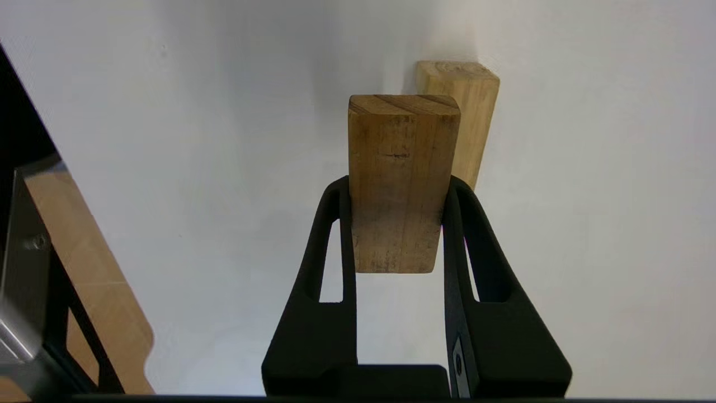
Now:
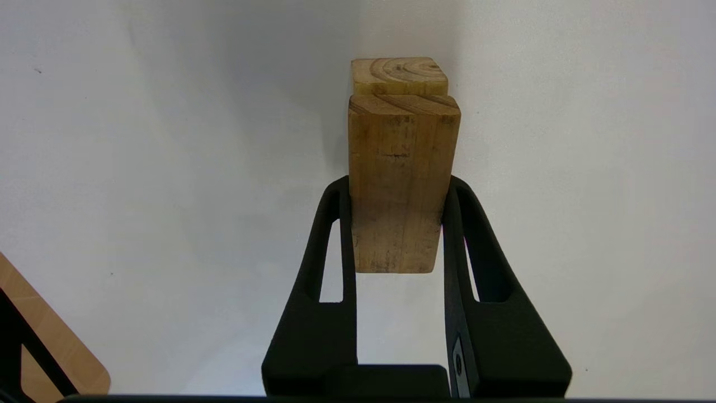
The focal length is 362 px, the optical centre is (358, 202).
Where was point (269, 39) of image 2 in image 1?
[331, 43]
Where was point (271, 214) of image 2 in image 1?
[311, 197]
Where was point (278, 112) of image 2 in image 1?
[330, 105]
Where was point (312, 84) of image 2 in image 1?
[362, 83]
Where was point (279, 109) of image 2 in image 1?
[332, 103]
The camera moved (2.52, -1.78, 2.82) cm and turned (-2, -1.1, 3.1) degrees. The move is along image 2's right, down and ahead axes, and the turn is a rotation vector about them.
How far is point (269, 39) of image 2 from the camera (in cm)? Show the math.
Match in image 1: (331, 43)
Lens distortion: small
With the camera's turn undone = (331, 43) rotated by (2, 1.1, -3.1) degrees = (329, 29)
Disparity in x = 329 − 269 = 60 px
Pixels from centre = 329 − 358 = -29 px
Depth = (focal length × move right − pixels from centre × move ahead) / disparity = (362 × 2.52 − (-29) × 2.82) / 60 = (912.24 − (-81.78)) / 60 = 994.02 / 60 = 16.6 cm
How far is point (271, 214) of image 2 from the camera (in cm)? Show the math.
Match in image 1: (311, 197)
Lens distortion: small
With the camera's turn undone = (311, 197) rotated by (2, 1.1, -3.1) degrees = (317, 187)
Disparity in x = 317 − 271 = 46 px
Pixels from centre = 317 − 358 = -41 px
Depth = (focal length × move right − pixels from centre × move ahead) / disparity = (362 × 2.52 − (-41) × 2.82) / 46 = (912.24 − (-115.62)) / 46 = 1027.86 / 46 = 22.3 cm
